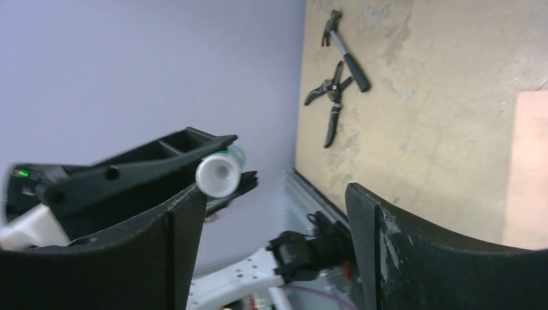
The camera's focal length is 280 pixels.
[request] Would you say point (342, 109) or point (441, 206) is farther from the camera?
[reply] Point (342, 109).
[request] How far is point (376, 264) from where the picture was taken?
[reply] 10.6cm.
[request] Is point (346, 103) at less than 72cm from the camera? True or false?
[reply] True.
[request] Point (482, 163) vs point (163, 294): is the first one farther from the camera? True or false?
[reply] True.
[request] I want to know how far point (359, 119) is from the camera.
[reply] 49.0cm.
